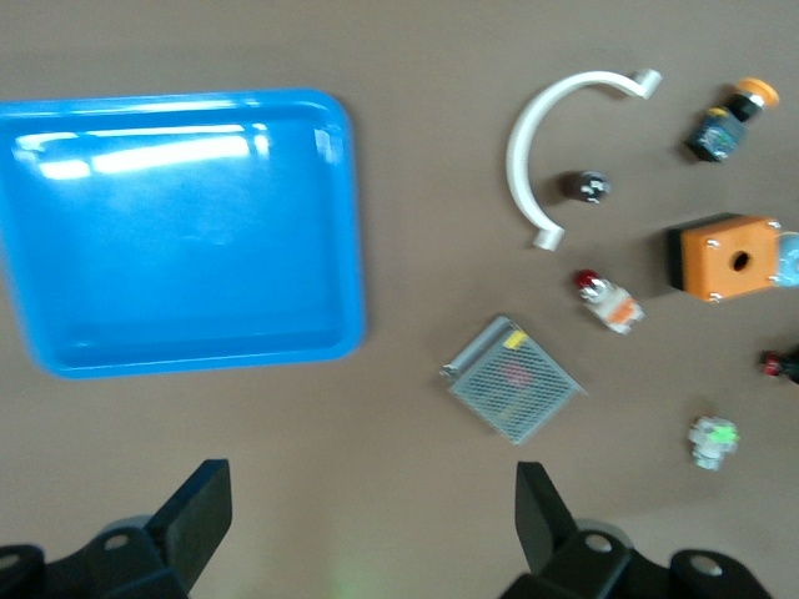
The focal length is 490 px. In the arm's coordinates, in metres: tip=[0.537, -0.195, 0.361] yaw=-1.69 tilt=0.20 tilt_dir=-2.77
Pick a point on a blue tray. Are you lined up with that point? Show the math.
Blue tray: at (179, 230)
Where the gripper would land: (361, 275)
Error right in the image ~ -0.181 m
Error up in the image ~ 0.053 m
Image right, in the arm's axes = (cos(yaw), sin(yaw)) = (cos(-1.69), sin(-1.69)) = (-0.119, -0.993)
Image up, in the arm's axes = (-sin(yaw), cos(yaw)) = (0.993, -0.119)
Move = error right * image right + error up * image up = -0.181 * (-0.119, -0.993) + 0.053 * (0.993, -0.119) = (0.074, 0.173) m
Goal = tip + move = (0.537, -0.195) + (0.074, 0.173) = (0.611, -0.022) m
Length of the move = sqrt(0.074**2 + 0.173**2) = 0.188 m
Lined up (within 0.02 m)? 0.188 >= 0.02, so no
